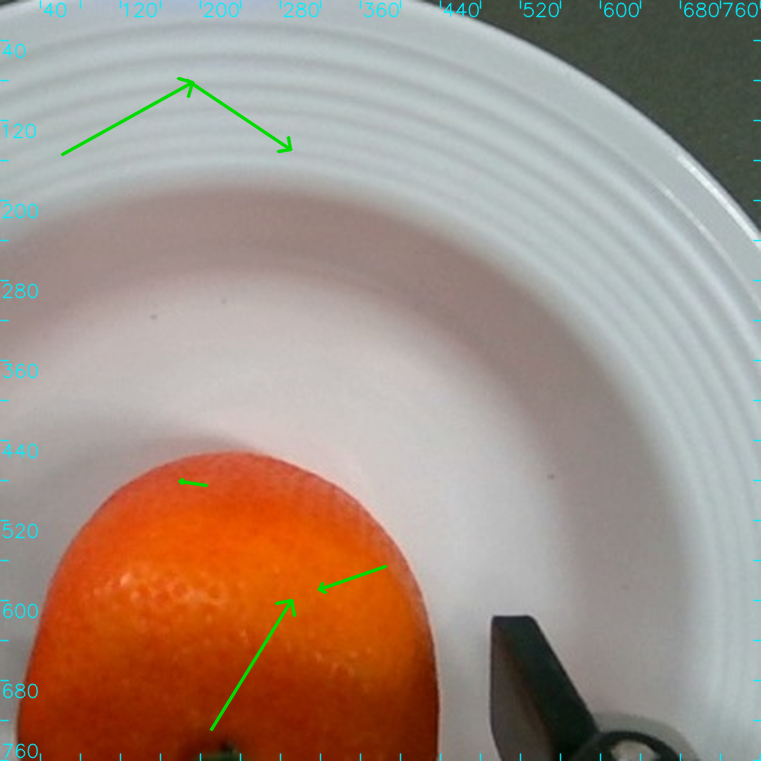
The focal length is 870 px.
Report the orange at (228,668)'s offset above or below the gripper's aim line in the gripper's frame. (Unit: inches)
0.8 in up.
